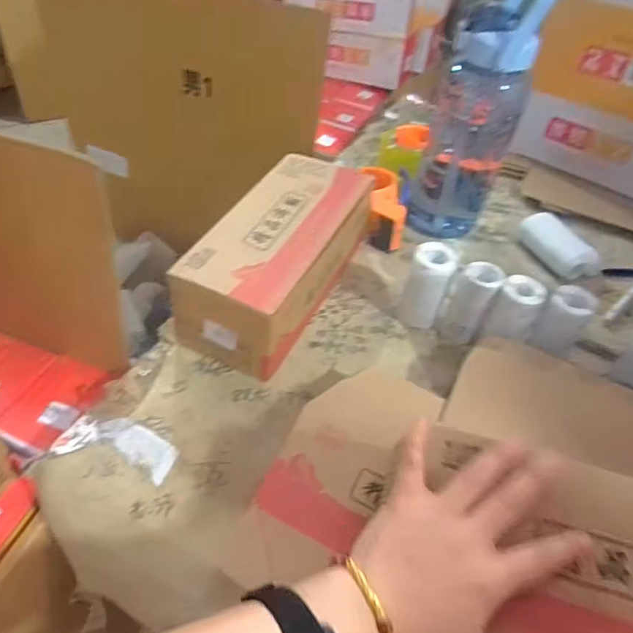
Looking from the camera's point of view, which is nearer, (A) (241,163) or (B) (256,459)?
(B) (256,459)

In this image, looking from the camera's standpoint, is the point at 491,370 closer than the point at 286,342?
Yes

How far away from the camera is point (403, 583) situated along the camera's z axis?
0.310 metres

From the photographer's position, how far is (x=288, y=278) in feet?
1.847

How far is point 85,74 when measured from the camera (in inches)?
43.56

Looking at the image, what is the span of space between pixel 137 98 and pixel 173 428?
0.886 meters

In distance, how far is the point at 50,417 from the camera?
1.900 feet

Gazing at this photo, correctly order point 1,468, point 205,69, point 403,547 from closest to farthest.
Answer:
point 403,547 → point 1,468 → point 205,69

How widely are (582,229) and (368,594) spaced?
0.927 meters

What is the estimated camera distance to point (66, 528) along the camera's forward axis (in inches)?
18.24

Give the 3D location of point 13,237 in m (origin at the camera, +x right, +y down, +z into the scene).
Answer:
(-0.352, -0.092, 0.568)

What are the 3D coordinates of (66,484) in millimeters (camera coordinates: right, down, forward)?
(-244, 165, 472)

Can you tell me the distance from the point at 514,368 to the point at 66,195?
0.524m

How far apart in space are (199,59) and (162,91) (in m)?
0.105

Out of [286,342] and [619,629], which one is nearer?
[619,629]

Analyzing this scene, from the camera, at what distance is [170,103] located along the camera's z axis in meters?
1.139

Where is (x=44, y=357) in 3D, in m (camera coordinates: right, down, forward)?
(-0.364, 0.056, 0.653)

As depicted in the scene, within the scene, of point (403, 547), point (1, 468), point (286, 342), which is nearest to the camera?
point (403, 547)

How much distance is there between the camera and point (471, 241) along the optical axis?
0.878m

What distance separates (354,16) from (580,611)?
1466 mm

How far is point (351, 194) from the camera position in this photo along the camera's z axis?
0.689 meters

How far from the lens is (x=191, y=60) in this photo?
1112 millimetres

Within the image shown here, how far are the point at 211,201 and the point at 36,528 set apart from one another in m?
0.841
